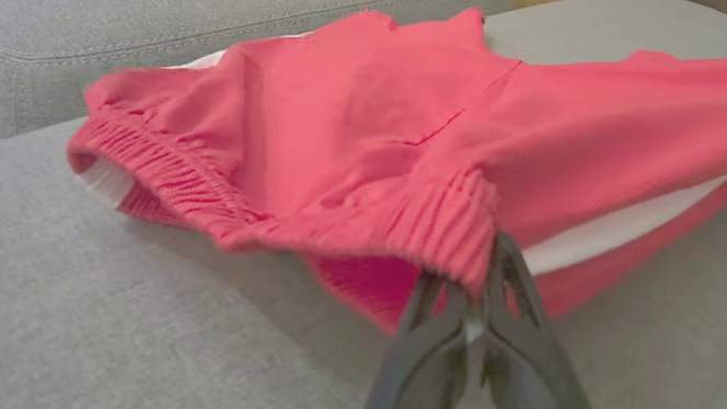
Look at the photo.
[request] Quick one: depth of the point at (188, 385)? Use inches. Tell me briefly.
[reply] Looks like 6.7 inches.
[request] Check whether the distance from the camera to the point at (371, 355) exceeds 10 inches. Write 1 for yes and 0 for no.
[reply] 0
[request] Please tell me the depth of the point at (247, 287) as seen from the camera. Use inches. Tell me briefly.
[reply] Estimated at 7.8 inches.
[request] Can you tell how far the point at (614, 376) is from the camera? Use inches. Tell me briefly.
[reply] It's 6.6 inches away.
